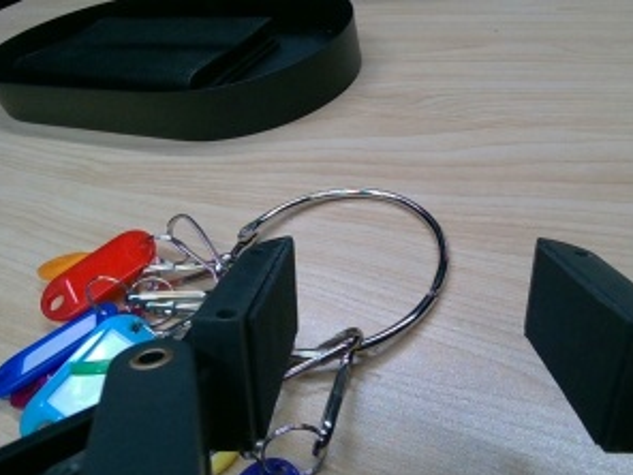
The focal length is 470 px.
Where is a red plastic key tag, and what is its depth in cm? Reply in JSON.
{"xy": [120, 259], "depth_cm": 17.8}
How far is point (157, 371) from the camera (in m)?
0.065
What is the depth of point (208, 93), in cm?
24.0
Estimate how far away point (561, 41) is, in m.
0.285
